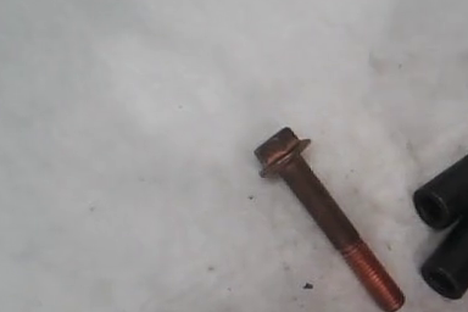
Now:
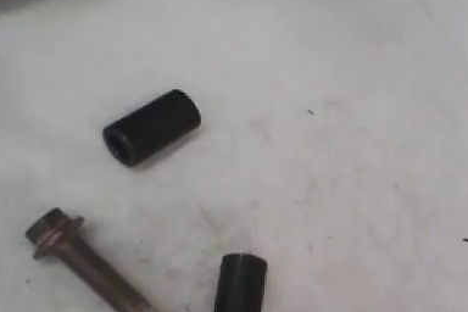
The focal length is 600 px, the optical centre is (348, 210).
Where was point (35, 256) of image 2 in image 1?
[262, 174]
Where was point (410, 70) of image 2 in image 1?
out of view
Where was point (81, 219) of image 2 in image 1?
[307, 142]
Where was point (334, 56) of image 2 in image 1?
out of view
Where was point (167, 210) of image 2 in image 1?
[377, 141]
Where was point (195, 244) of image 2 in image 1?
[400, 180]
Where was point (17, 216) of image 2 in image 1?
[243, 130]
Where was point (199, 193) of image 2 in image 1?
[407, 126]
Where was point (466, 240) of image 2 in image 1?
out of view
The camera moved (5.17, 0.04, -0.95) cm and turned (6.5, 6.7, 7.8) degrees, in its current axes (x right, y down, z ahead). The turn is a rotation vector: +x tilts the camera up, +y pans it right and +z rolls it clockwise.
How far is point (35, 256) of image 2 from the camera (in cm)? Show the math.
Same point in image 1: (262, 174)
Lens distortion: small
With the camera's turn undone = (262, 174) rotated by (-6.5, -6.7, -7.8) degrees = (189, 259)
Parallax in x = 189 - 35 = 154 px
Pixels from centre = 189 - 348 = -159 px
Depth = (focal length * move right - pixels from centre * move ahead) / parallax = (600 * 5.17 - (-159) * (-0.95)) / 154 = (3102 - 151.05) / 154 = 2950.95 / 154 = 19.2 cm
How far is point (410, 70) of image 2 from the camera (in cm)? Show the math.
Same point in image 1: out of view, so can't triangulate
Estimated depth ~ 31.3 cm
